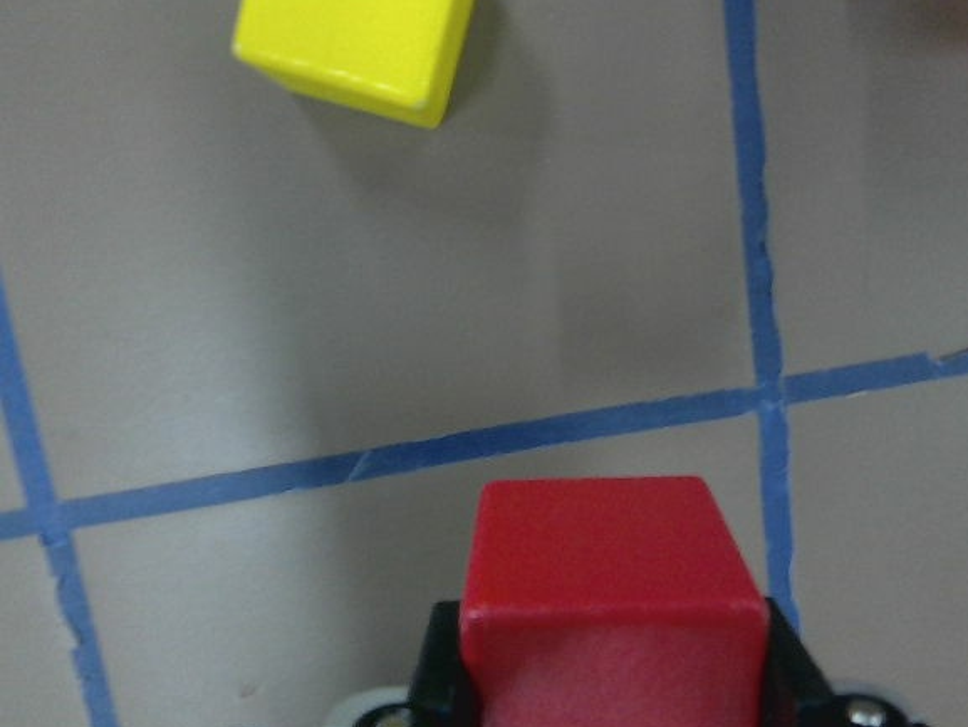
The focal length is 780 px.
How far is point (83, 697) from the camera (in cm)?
26.7
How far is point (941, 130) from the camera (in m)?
0.248
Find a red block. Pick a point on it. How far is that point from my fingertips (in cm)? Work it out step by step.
Where the fingertips would meet: at (601, 641), depth ≈ 16.0 cm
Red block: at (616, 611), depth ≈ 13.2 cm
Forward = object depth - fingertip depth = 13.2 - 16.0 = -2.8 cm
Right of the fingertips ≈ 0.0 cm
Down from the fingertips ≈ -1.5 cm
Distance = √(forward² + right² + down²) = √((-2.8)² + 0.0² + (-1.5)²) = 3.2 cm
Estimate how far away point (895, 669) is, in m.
0.280
